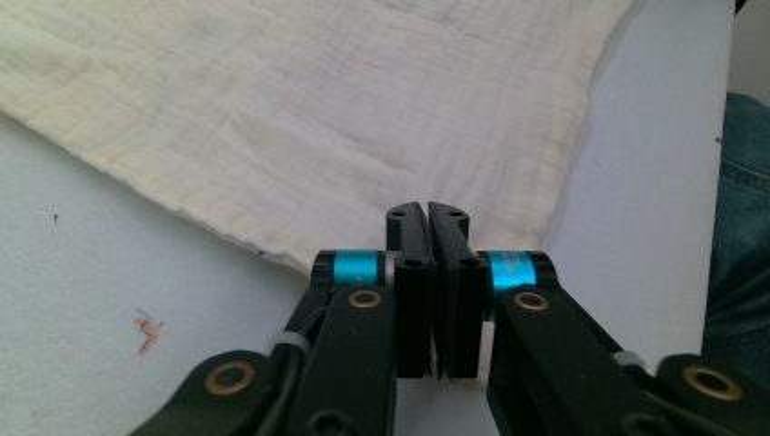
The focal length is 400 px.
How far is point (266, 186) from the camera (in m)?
0.140
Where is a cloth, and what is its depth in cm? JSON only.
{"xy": [736, 335], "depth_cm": 22.2}
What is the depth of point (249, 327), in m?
0.115
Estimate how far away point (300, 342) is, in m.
0.066
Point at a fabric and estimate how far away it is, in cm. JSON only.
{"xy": [289, 115], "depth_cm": 15.8}
